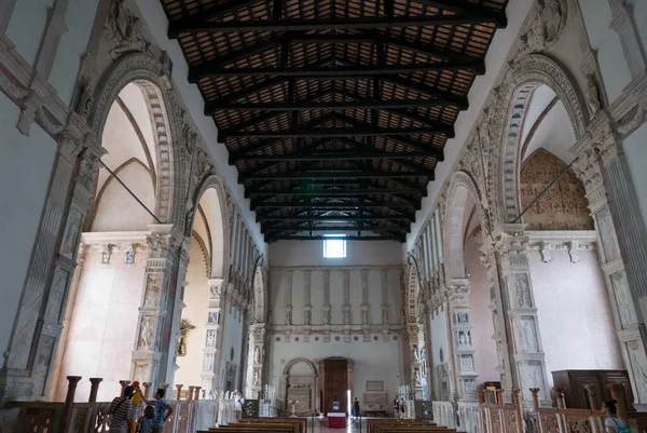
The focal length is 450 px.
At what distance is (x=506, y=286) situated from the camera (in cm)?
1097

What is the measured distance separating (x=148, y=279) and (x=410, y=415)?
13283 millimetres

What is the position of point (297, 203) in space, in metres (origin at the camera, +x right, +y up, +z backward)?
(-1.31, 0.64, -22.39)

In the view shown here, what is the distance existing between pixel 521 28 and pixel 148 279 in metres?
10.3

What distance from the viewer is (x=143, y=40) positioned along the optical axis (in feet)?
31.9

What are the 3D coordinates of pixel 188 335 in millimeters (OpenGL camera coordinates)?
(-5712, -5007, -19031)

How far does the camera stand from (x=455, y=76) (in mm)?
13484

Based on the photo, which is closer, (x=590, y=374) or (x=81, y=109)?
(x=81, y=109)

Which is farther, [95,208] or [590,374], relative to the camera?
[95,208]

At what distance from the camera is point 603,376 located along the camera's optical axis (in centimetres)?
1132

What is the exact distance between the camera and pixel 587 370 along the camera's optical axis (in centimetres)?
1123

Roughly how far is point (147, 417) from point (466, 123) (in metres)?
11.7

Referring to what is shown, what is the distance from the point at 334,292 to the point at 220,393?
12522 millimetres

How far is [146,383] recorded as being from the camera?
844cm

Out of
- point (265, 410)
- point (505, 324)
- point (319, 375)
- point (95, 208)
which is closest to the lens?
point (505, 324)

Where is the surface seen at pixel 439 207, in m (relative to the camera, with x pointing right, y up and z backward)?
(4.47, 0.33, -17.41)

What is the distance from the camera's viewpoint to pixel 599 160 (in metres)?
6.89

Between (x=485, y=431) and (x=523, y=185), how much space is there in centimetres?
704

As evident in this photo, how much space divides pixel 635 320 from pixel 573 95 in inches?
149

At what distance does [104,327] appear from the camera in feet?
40.2

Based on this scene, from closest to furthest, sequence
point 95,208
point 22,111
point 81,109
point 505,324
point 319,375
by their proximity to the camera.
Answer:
1. point 22,111
2. point 81,109
3. point 505,324
4. point 95,208
5. point 319,375

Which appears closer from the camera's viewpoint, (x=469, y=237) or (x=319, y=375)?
(x=469, y=237)

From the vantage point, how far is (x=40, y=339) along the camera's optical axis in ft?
20.1
